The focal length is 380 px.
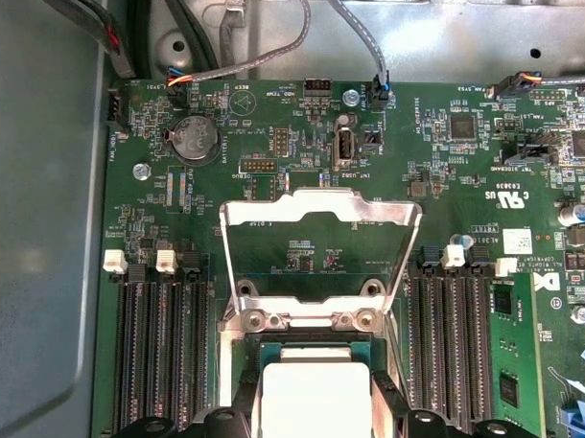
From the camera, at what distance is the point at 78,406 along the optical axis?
148 millimetres

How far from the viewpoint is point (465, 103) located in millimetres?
178

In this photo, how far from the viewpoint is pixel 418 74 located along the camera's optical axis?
0.194 metres

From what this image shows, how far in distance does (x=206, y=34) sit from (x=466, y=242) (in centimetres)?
16.3

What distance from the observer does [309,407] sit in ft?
0.455

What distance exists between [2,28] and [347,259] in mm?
143

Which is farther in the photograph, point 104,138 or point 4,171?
point 104,138

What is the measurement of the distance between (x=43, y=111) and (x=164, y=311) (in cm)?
8.7

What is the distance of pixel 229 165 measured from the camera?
6.72 inches

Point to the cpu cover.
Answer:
(320,212)

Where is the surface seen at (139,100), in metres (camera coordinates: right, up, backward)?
(-0.070, 0.055, -0.174)

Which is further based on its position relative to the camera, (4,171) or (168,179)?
(168,179)

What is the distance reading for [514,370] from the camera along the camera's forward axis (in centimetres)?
14.2

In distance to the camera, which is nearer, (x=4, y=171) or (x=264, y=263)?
(x=4, y=171)

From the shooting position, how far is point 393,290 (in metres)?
0.162

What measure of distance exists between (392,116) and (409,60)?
0.041m

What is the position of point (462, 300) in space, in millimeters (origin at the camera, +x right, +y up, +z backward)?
(73, -35, -160)

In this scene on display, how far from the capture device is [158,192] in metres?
0.168
